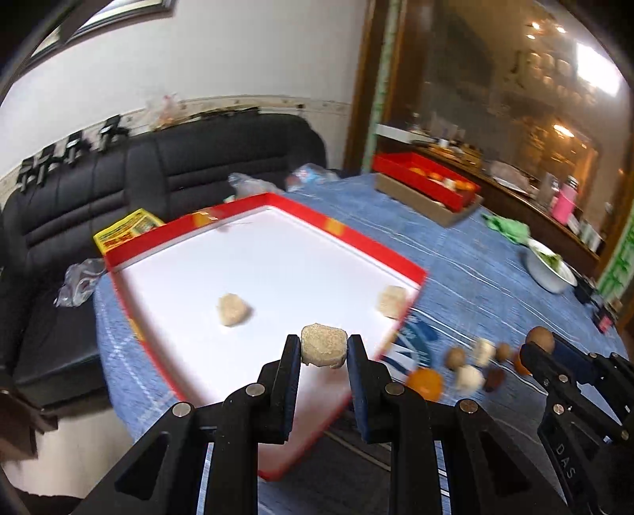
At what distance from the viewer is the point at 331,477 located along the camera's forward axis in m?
0.122

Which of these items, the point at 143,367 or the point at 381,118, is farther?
the point at 381,118

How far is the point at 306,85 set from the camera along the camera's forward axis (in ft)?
3.810

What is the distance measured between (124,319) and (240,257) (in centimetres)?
14.6

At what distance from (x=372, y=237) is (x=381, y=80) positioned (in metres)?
1.372

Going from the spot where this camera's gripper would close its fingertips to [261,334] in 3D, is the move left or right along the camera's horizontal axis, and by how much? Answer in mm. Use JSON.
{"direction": "left", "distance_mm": 47}

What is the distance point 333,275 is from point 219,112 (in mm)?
1248

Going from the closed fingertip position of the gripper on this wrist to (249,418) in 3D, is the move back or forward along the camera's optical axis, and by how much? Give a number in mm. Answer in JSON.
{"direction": "back", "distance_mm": 68}

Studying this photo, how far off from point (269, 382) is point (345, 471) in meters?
0.106

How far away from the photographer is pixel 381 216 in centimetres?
42.5

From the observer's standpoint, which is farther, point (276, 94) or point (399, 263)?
point (276, 94)

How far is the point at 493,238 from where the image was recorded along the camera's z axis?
18.15 inches

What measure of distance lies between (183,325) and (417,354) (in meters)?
0.212

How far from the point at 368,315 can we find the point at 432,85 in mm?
1426

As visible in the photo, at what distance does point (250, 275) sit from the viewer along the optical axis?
0.246m

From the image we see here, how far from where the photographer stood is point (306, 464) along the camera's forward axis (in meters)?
0.127

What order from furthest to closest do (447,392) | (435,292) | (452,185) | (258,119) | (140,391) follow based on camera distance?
(258,119) → (452,185) → (435,292) → (447,392) → (140,391)

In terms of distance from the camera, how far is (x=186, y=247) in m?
0.262

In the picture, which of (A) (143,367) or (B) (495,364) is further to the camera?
(B) (495,364)

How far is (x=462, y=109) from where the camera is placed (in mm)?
836

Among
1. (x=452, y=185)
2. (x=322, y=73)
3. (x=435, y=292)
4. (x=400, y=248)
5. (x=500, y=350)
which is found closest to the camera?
(x=500, y=350)

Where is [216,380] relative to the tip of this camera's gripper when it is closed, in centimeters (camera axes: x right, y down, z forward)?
(-7.4, 3.7, 2.5)

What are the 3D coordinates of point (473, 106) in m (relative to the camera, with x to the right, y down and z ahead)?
(0.752, -0.847, 0.775)

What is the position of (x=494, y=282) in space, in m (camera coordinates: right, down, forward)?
(0.285, 0.003, 0.323)

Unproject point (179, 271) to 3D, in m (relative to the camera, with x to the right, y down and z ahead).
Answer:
(-0.148, -0.010, 0.229)

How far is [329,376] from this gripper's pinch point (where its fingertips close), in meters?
0.061

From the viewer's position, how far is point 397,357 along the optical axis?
8.08 inches
